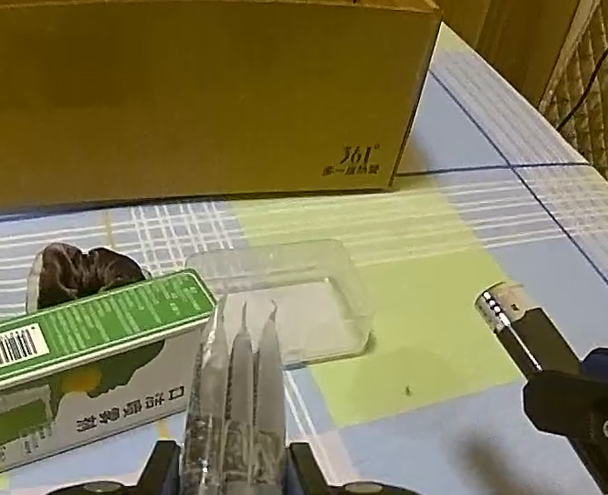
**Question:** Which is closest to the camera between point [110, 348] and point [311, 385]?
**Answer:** Point [110, 348].

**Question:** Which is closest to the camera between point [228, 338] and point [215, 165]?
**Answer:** Point [228, 338].

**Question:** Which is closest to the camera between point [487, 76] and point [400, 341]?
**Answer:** Point [400, 341].

